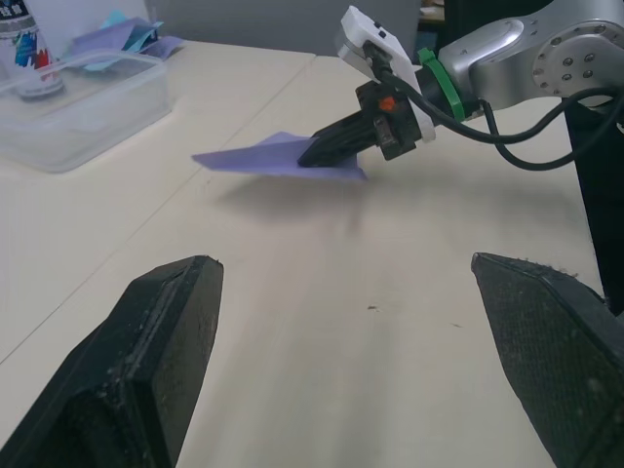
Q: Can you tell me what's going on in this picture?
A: A robot arm's black gripper is holding a piece of purple paper above a pale tabletop, with a clear plastic container nearby and two dark gripper fingers in the foreground.
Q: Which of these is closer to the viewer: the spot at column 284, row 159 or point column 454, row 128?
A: point column 454, row 128
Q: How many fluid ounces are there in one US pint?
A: There are 16 US fluid ounces in one US pint.
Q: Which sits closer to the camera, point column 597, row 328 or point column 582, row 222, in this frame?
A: point column 597, row 328
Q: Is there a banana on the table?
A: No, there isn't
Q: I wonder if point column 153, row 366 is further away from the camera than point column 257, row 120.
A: no
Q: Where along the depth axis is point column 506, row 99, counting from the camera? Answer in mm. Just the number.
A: 282
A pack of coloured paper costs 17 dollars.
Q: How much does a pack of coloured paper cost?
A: 17 dollars
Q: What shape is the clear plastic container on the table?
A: Rectangular with rounded corners
